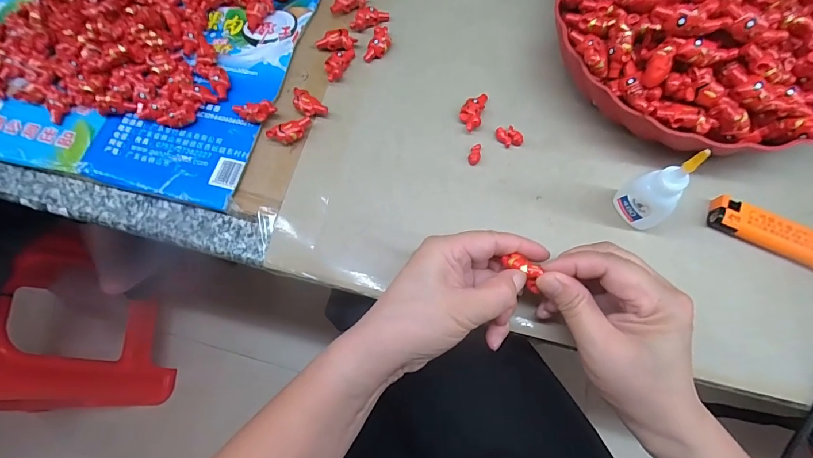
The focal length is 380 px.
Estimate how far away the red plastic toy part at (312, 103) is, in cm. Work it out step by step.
Opposite edges: (293, 88), (327, 114)
Physical size ≈ 3.8 cm
Apparent size = √((327 − 293)² + (114 − 88)²) = 43 px
Distance from the camera = focal length × physical size ÷ apparent size = 380 × 3.8 ÷ 43 = 33.6 cm
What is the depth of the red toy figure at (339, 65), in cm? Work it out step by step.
Opposite edges: (353, 48), (331, 82)
Physical size ≈ 3.7 cm
Apparent size = √((353 − 331)² + (82 − 48)²) = 40 px
Distance from the camera = focal length × physical size ÷ apparent size = 380 × 3.7 ÷ 40 = 35.1 cm
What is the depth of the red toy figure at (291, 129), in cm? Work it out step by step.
Opposite edges: (265, 135), (311, 120)
Physical size ≈ 4.2 cm
Apparent size = √((311 − 265)² + (135 − 120)²) = 48 px
Distance from the camera = focal length × physical size ÷ apparent size = 380 × 4.2 ÷ 48 = 33.2 cm
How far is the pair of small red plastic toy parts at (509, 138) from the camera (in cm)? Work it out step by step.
Opposite edges: (495, 136), (523, 136)
Physical size ≈ 2.3 cm
Apparent size = 523 − 495 = 28 px
Distance from the camera = focal length × physical size ÷ apparent size = 380 × 2.3 ÷ 28 = 31.2 cm
